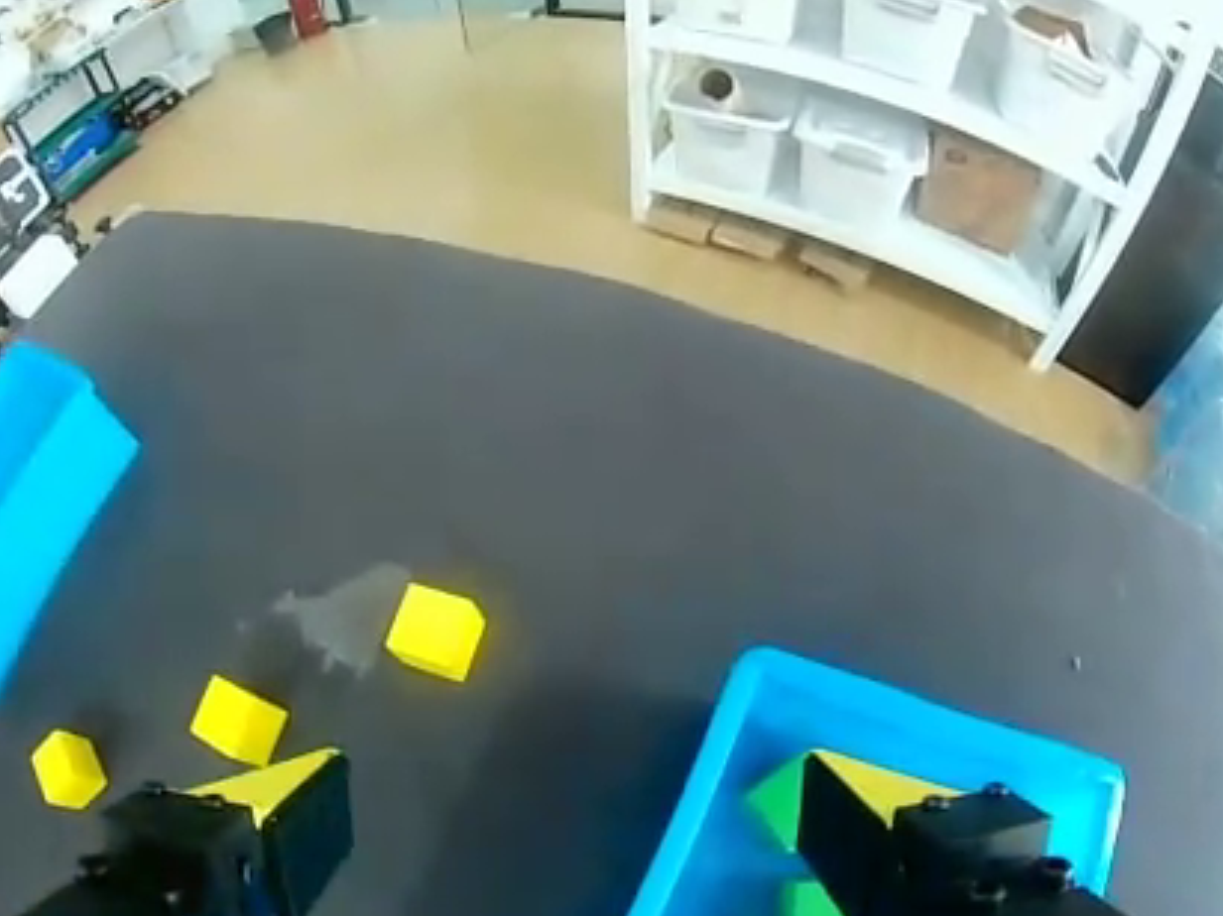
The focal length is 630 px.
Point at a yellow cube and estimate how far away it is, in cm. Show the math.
Location: (435, 634)
Edge pixels: (422, 671), (449, 592)
Apparent size = √((449 - 422)² + (671 - 592)²) = 83 px
Real size ≈ 3.5 cm
Depth = focal length × real size / apparent size = 630 × 3.5 / 83 = 26.6 cm
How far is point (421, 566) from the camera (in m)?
0.298
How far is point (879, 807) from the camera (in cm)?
7.8
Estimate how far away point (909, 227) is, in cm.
121.4
